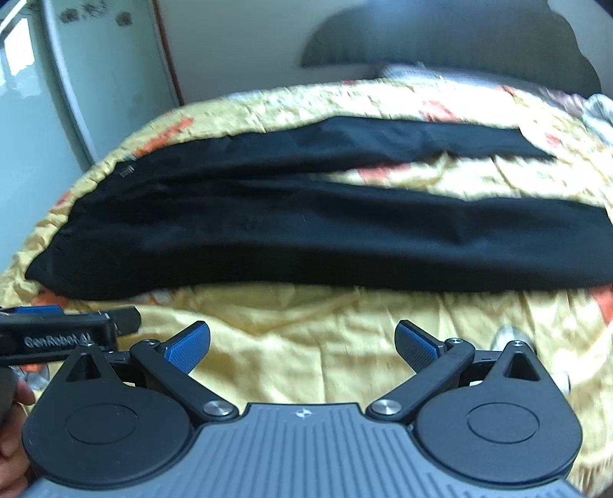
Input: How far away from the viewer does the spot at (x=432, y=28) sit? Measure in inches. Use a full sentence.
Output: From the lens, the spot at (x=432, y=28) is about 40.7 in away.
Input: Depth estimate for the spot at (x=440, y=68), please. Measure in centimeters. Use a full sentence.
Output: Measured from the camera, the spot at (x=440, y=68) is 111.2 cm away.
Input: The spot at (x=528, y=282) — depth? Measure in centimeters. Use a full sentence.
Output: The spot at (x=528, y=282) appears at a camera distance of 18.3 cm.
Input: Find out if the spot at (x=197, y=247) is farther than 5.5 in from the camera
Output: Yes
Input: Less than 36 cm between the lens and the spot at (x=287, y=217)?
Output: Yes
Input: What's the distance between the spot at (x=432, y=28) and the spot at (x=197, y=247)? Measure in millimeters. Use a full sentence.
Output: As the crow flies, the spot at (x=432, y=28) to the spot at (x=197, y=247) is 1617 mm.
